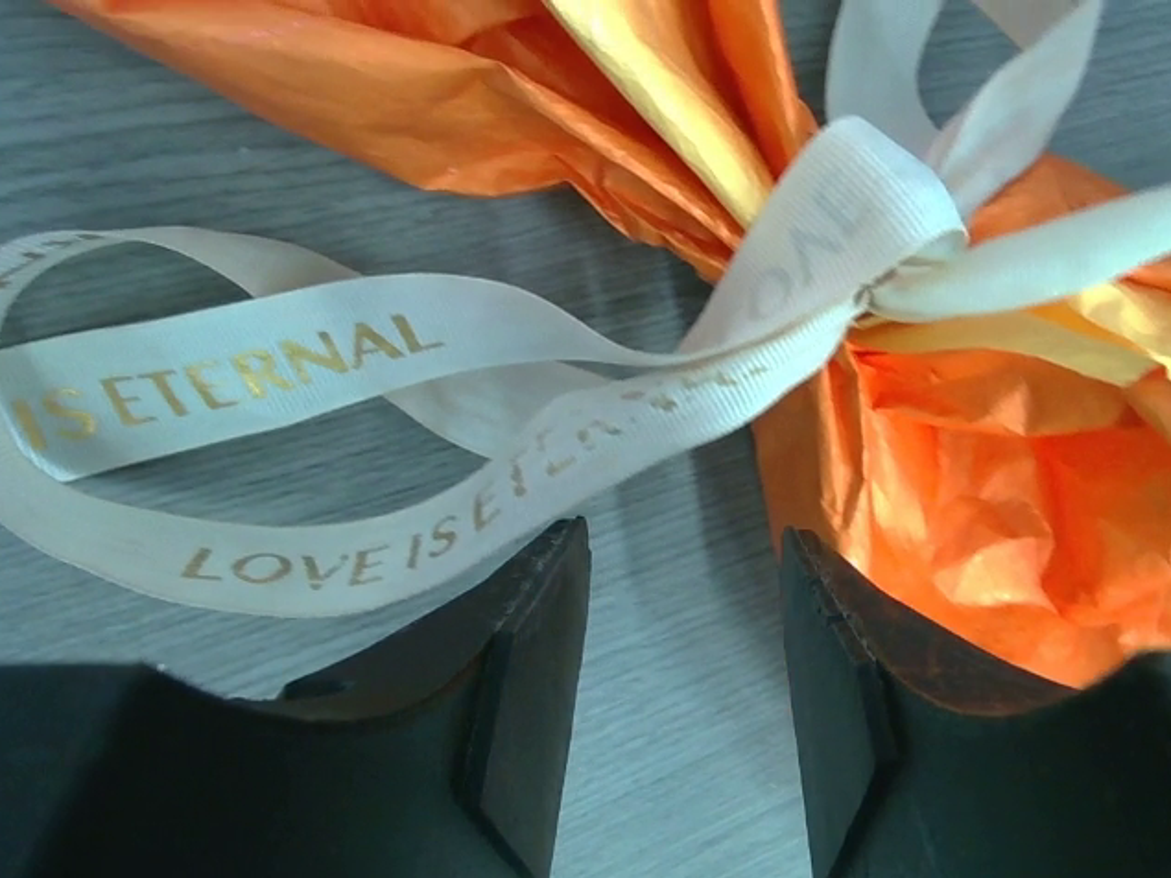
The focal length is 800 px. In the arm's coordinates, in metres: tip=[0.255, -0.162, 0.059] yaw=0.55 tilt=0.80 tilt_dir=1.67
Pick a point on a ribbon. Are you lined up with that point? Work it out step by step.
Ribbon: pixel (452, 345)
Going straight down, the gripper lands at: (599, 491)
Offset right in the picture ≈ -0.036 m
Offset up in the picture ≈ 0.036 m
Picture right, in the arm's axes = (cos(yaw), sin(yaw)) = (cos(0.55), sin(0.55)) = (0.853, 0.523)
Picture up, in the arm's axes = (-sin(yaw), cos(yaw)) = (-0.523, 0.853)
Move = offset right · picture right + offset up · picture up = -0.036 · (0.853, 0.523) + 0.036 · (-0.523, 0.853) = (-0.050, 0.012) m
Goal = tip + move = (0.255, -0.162) + (-0.050, 0.012) = (0.205, -0.150) m
Distance to move = √((-0.050)² + 0.012²) = 0.051 m
Lined up (within 0.02 m)? 0.051 ≥ 0.02, so no
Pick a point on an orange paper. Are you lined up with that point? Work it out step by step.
Orange paper: pixel (1100, 517)
Going straight down, the gripper lands at: (599, 491)
Offset right in the picture ≈ 0.093 m
Offset up in the picture ≈ -0.001 m
Picture right, in the arm's axes = (cos(yaw), sin(yaw)) = (cos(0.55), sin(0.55)) = (0.853, 0.523)
Picture up, in the arm's axes = (-sin(yaw), cos(yaw)) = (-0.523, 0.853)
Move = offset right · picture right + offset up · picture up = 0.093 · (0.853, 0.523) + (-0.001) · (-0.523, 0.853) = (0.080, 0.048) m
Goal = tip + move = (0.255, -0.162) + (0.080, 0.048) = (0.335, -0.114) m
Distance to move = √(0.080² + 0.048²) = 0.093 m
Lined up (within 0.02 m)? 0.093 ≥ 0.02, so no
